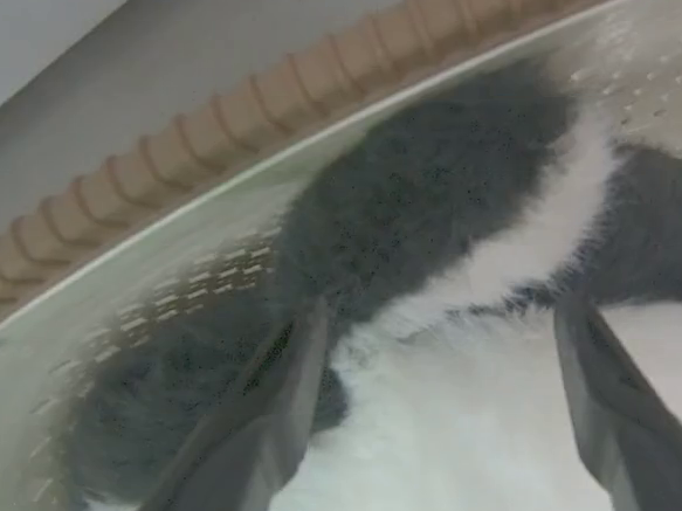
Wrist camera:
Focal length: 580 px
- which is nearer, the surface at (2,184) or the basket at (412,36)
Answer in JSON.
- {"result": "basket at (412,36)"}
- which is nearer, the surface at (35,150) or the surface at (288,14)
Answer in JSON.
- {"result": "surface at (288,14)"}
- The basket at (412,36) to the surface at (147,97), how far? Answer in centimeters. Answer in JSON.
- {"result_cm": 21.0}
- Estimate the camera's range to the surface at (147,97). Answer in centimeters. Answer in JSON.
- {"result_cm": 27.7}
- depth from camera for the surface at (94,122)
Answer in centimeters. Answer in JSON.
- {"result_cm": 28.5}
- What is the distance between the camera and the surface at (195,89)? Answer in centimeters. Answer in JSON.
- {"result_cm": 27.0}
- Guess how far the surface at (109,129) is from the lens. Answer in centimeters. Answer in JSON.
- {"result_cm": 28.5}
